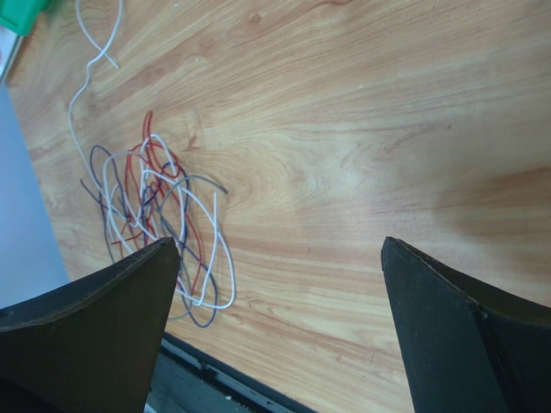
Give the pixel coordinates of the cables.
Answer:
[159,215]

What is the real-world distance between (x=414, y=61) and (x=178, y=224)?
0.251 m

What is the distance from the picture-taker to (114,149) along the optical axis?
0.399m

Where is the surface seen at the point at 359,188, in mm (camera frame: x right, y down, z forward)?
(42, -9, 185)

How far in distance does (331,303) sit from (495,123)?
0.133 m

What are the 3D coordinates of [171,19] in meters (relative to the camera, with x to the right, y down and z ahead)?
(-0.073, -0.132, 0.259)

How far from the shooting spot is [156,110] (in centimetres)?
31.0

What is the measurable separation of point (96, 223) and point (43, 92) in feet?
0.678

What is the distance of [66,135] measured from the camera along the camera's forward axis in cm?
50.6

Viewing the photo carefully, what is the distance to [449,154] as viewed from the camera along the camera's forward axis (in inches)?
5.82

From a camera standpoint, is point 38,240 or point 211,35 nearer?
point 211,35

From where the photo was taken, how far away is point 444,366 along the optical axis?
0.091 m

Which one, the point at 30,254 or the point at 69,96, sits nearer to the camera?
the point at 69,96

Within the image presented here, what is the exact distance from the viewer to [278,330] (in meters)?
0.270

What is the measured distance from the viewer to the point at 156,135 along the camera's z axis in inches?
12.25

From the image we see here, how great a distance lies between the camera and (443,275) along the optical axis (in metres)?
0.098

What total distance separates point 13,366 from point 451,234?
0.153 metres

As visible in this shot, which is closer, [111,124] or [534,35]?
[534,35]
